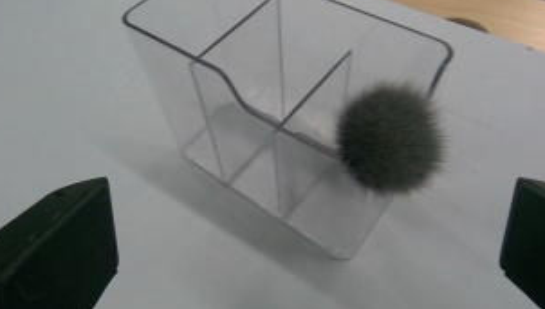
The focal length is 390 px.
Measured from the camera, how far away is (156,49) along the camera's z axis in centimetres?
16.9

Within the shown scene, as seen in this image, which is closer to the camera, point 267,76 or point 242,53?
point 242,53

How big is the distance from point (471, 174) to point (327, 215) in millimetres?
107

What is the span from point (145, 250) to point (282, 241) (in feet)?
0.253

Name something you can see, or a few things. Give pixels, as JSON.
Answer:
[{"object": "organiser", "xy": [277, 120]}]

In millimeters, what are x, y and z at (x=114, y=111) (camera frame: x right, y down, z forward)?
(-114, -31, 283)

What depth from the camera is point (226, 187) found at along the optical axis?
0.781 ft

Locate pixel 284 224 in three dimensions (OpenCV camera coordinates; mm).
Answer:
(7, 40, 221)

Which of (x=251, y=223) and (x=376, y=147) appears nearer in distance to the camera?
(x=376, y=147)

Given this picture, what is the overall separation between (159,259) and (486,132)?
21.5cm

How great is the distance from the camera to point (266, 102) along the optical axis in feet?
0.849

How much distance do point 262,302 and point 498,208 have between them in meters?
0.142

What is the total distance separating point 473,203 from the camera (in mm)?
222

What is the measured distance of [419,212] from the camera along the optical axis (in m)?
0.221

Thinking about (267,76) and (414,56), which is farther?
(267,76)

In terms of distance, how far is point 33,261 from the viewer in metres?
0.060

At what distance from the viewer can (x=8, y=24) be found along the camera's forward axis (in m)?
0.354

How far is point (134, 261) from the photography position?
8.42 inches
